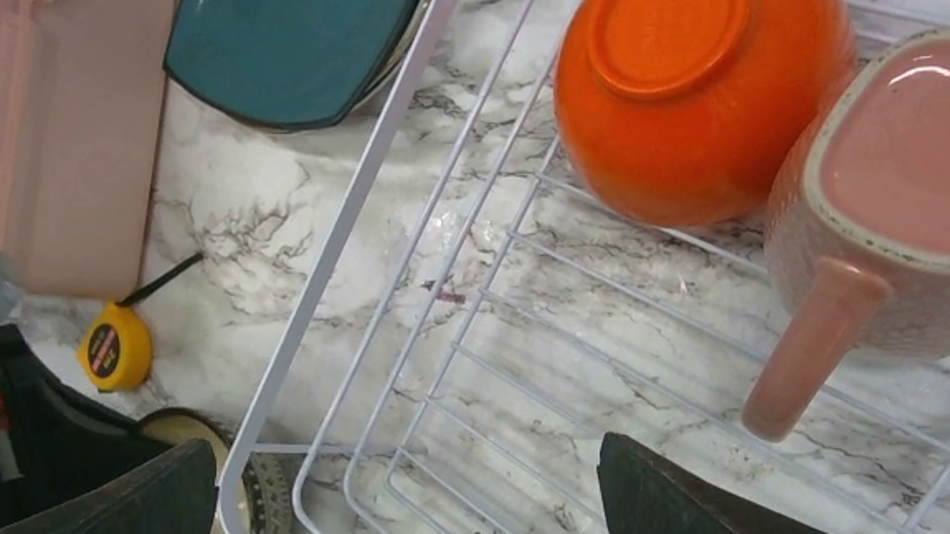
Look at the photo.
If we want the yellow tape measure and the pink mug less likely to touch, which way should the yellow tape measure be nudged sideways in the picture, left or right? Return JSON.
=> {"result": "left"}
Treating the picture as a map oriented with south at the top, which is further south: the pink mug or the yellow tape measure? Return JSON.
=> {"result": "the pink mug"}
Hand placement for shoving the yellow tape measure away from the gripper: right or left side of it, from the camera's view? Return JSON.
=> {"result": "right"}
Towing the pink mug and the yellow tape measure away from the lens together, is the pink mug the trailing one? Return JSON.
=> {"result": "yes"}
